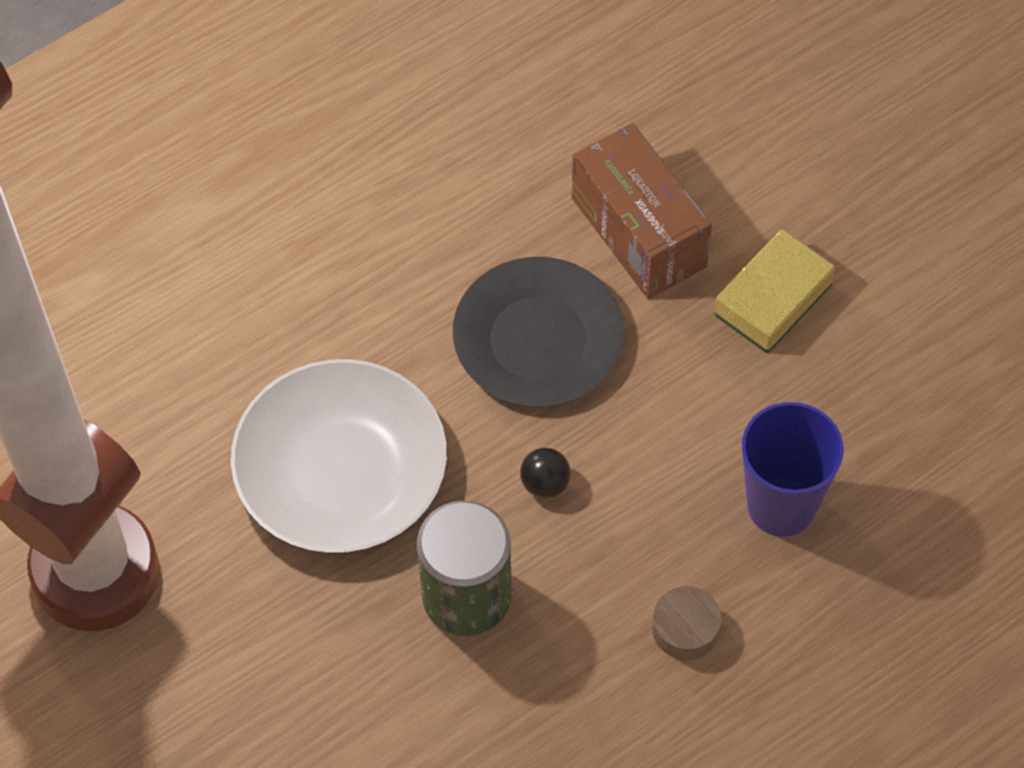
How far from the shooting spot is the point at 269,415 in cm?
223.1

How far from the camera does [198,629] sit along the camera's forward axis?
85.06 inches

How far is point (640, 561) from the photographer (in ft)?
7.172

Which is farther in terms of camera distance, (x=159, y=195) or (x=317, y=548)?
(x=159, y=195)

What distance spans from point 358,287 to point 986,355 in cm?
55.0

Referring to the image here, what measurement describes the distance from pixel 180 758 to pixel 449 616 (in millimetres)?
243

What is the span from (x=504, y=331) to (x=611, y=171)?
0.167m

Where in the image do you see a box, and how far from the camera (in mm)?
(640, 210), 2261 mm

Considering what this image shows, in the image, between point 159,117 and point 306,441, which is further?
point 159,117

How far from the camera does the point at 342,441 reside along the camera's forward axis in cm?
223.6

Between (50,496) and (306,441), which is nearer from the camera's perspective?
(50,496)

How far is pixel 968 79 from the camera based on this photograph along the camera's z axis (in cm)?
241.1

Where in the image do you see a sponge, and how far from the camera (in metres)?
[774, 291], 2.269 metres

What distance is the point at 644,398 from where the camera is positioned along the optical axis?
7.409 ft

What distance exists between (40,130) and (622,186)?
1.775ft

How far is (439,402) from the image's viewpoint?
2.258 meters

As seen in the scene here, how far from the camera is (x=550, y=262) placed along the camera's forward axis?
230.3 centimetres

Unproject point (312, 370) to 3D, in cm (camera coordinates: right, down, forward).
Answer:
(-17.0, -1.1, 223.9)

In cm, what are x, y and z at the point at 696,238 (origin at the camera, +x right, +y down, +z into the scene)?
(15.8, -12.5, 226.0)
